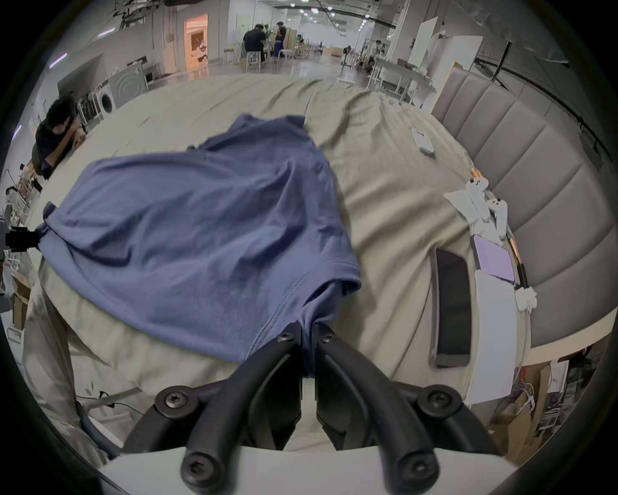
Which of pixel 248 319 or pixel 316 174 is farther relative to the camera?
pixel 316 174

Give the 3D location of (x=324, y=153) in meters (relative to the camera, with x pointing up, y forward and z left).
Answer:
(0.159, 0.284, -0.026)

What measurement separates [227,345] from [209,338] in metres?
0.018

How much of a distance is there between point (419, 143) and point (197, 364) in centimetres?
59.0

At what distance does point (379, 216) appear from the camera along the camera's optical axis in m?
0.233

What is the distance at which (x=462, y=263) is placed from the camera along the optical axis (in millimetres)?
212

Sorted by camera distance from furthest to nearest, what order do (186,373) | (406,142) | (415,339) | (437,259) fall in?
1. (406,142)
2. (437,259)
3. (415,339)
4. (186,373)

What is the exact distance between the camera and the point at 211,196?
0.195 m

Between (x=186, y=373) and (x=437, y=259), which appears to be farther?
(x=437, y=259)

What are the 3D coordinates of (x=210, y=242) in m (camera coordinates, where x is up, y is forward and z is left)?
(0.006, 0.175, 0.104)

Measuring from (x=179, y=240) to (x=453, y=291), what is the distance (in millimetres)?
340

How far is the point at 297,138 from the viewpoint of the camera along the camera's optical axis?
10.65 inches

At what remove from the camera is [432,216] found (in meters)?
0.254

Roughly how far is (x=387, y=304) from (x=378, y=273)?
0.116 feet

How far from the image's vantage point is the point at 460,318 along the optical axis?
17.3 centimetres

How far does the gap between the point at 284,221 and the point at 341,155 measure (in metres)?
0.186

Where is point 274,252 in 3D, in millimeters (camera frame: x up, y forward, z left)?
(-4, 174, 34)

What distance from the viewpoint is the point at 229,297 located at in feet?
0.503

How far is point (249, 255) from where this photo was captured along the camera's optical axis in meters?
0.164

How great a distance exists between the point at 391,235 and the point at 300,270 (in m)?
0.134

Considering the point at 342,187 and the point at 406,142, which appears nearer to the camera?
the point at 342,187

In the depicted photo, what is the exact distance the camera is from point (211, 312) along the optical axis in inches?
5.68

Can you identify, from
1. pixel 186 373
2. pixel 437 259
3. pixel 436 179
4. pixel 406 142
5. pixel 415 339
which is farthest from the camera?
pixel 406 142
